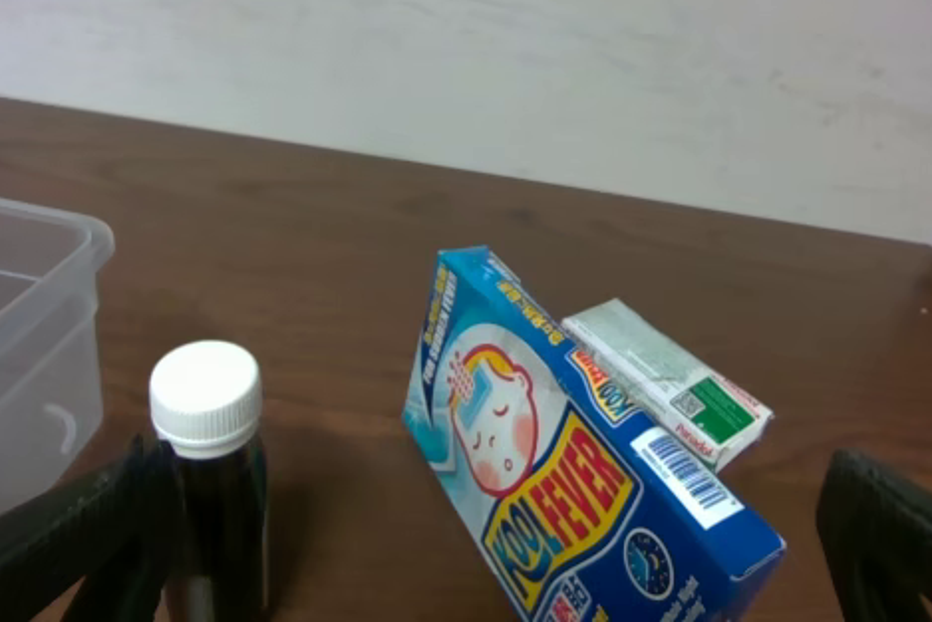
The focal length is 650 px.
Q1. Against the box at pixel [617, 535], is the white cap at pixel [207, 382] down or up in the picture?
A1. Up.

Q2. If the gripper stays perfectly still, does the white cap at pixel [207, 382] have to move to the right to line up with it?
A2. Yes.

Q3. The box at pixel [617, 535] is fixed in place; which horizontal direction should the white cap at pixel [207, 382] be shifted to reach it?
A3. Right.

